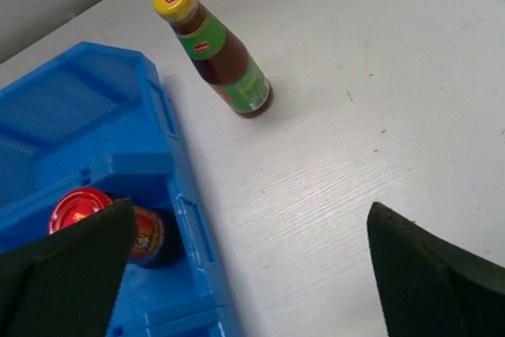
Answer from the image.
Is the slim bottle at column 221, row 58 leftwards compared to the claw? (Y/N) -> Y
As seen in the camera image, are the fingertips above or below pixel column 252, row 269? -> above
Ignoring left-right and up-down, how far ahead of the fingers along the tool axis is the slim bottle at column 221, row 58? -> approx. 226 mm
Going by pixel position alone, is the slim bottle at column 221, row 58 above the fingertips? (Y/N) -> Y
